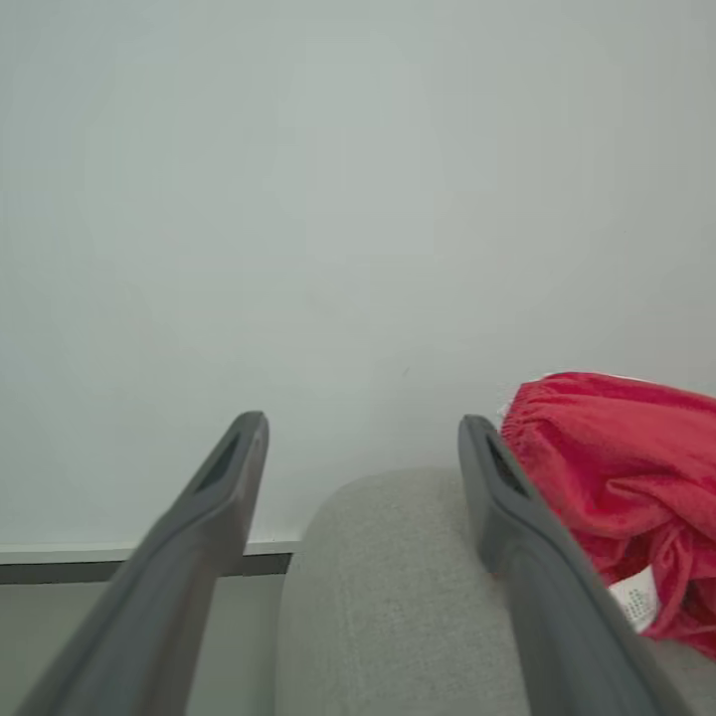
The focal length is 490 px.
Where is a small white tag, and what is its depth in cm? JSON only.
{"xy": [635, 600], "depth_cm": 23.3}
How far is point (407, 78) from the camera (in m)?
0.506
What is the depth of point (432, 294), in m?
0.608
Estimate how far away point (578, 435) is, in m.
0.255
